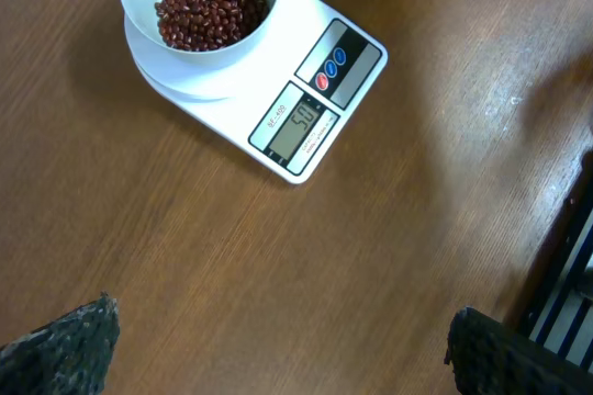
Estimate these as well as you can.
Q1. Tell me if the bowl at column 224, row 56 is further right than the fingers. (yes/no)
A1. no

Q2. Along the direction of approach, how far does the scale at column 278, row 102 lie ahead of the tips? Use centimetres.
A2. around 24.8 cm

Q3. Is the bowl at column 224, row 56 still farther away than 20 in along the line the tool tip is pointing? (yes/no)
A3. no

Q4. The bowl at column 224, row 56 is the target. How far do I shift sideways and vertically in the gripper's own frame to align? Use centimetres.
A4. 4.9 cm left; 5.0 cm up

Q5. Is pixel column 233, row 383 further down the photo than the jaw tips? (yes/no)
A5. yes

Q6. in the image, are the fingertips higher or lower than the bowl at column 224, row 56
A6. lower

